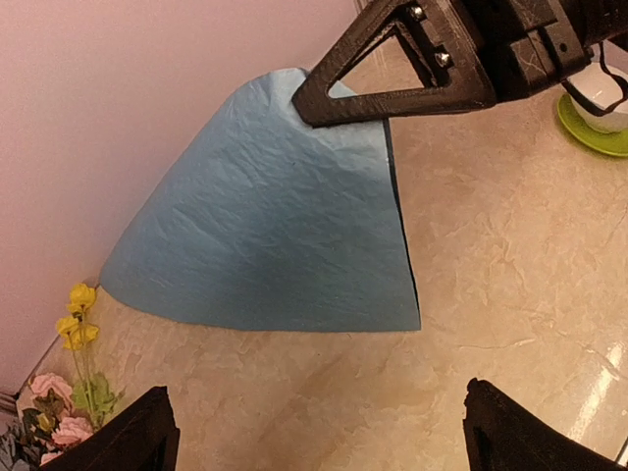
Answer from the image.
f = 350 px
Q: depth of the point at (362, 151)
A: 14.4 centimetres.
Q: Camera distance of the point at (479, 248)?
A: 34.4 centimetres.
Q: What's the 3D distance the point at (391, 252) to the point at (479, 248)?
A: 22.6 centimetres.
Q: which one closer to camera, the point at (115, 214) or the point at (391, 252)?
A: The point at (391, 252).
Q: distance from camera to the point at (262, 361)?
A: 35.7 centimetres.
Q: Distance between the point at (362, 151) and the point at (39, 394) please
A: 56.9 centimetres.
